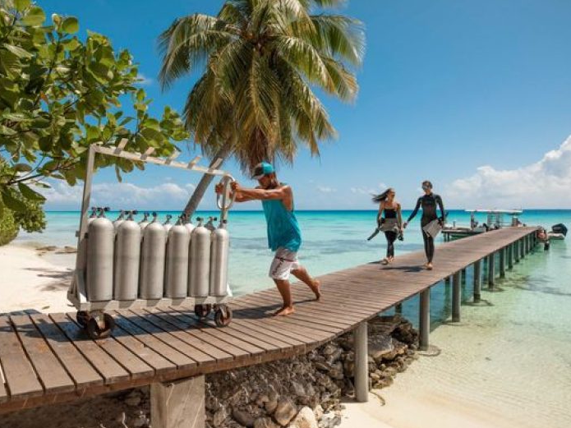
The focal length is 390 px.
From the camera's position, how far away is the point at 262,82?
1203 cm

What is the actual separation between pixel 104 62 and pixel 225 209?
2.22 meters

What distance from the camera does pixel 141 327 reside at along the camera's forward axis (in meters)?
4.73

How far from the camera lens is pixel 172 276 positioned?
166 inches

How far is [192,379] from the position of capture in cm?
364

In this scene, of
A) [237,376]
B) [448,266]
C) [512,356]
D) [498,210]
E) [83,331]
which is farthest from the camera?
[498,210]

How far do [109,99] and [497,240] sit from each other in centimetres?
2282

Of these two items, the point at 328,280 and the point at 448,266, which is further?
the point at 448,266

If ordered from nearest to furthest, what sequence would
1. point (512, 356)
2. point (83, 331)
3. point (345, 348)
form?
point (83, 331) < point (345, 348) < point (512, 356)

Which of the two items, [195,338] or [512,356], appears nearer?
[195,338]

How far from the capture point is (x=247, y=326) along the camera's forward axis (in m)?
5.12

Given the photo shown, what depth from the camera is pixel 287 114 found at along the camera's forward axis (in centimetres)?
1327

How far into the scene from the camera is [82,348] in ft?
12.4

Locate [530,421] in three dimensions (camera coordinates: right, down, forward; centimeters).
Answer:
(395, 334, 629)

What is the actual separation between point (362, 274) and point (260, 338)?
22.0 ft

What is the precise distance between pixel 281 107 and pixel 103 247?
1005 cm

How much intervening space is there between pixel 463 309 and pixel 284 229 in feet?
38.4

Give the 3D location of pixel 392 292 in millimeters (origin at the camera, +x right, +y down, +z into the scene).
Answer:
(2243, 1655, 8156)

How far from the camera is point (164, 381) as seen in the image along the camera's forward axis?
11.7 feet

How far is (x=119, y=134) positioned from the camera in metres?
4.19

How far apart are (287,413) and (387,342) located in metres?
3.96

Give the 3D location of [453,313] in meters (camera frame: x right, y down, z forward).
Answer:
(5.45, 3.23, 12.62)

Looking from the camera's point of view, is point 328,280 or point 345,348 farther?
point 328,280
